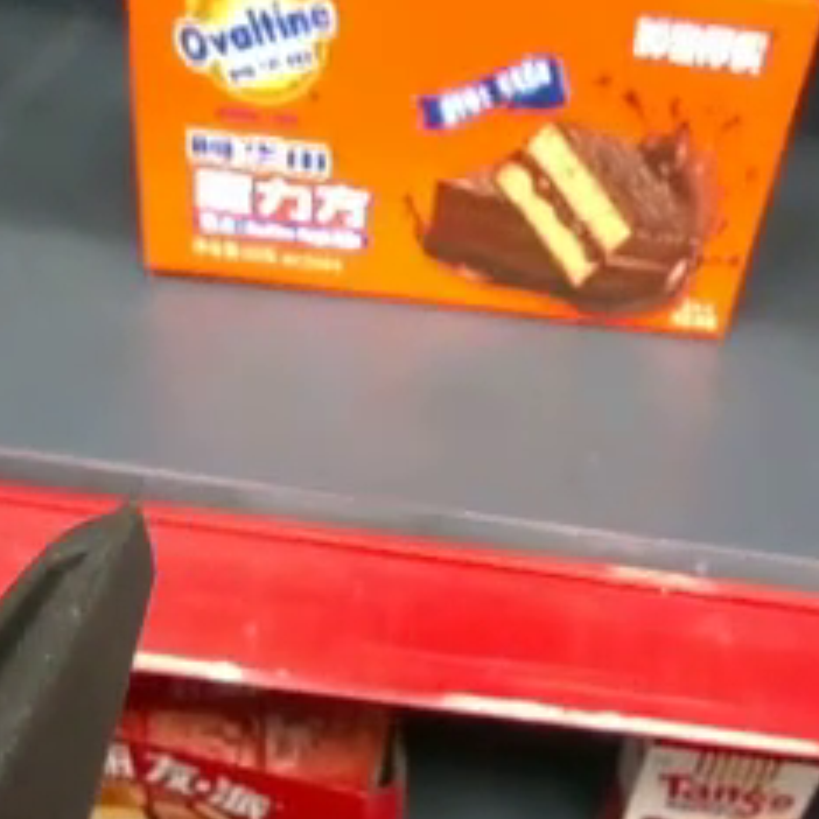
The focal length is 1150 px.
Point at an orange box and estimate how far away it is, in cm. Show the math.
Pixel: (470, 134)
Opposite edges: (134, 147), (785, 147)
Apparent size = 785 - 134 = 651 px
Actual size ≈ 17.7 cm
Distance from the camera = focal length * actual size / apparent size = 1150 * 17.7 / 651 = 31.3 cm
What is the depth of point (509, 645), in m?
0.278
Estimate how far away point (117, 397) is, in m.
0.289
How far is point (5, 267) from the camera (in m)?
0.330
